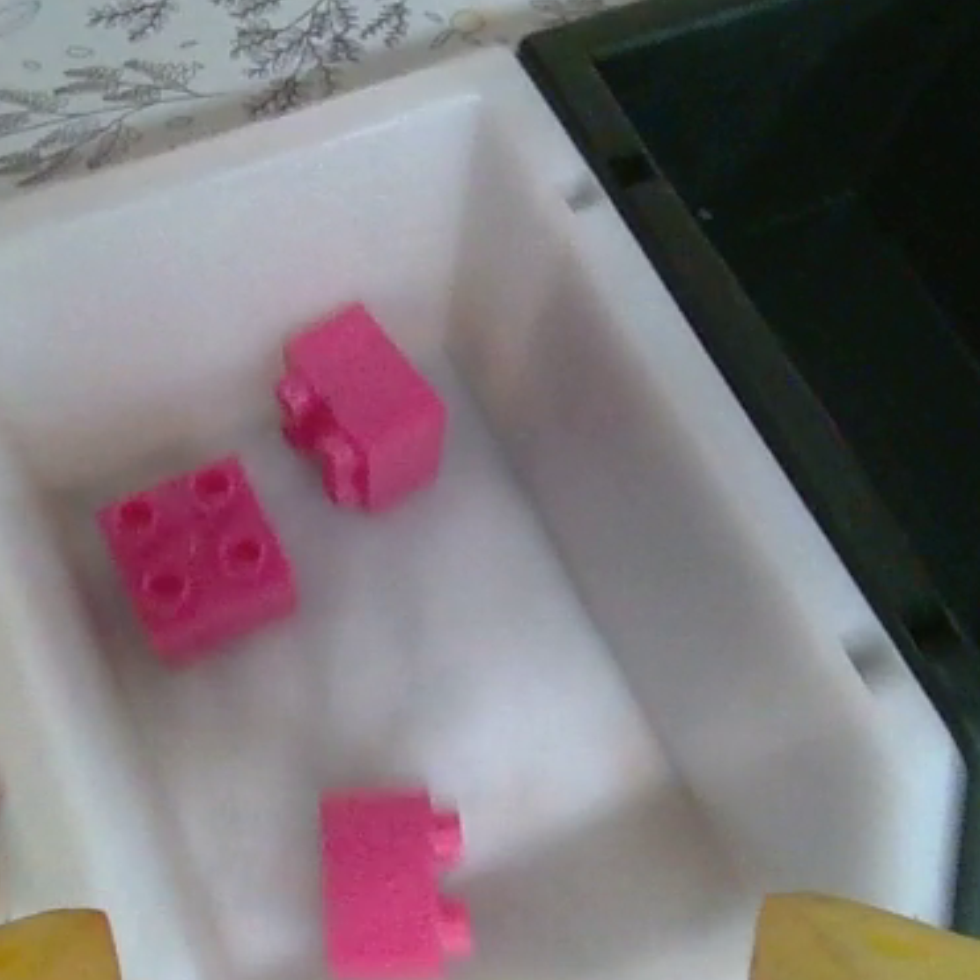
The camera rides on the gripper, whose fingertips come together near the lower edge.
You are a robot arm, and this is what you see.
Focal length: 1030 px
The white bin seen at (698, 630) lies roughly 103 millimeters from the fingertips.
The black bin seen at (883, 260) lies roughly 237 millimeters from the fingertips.
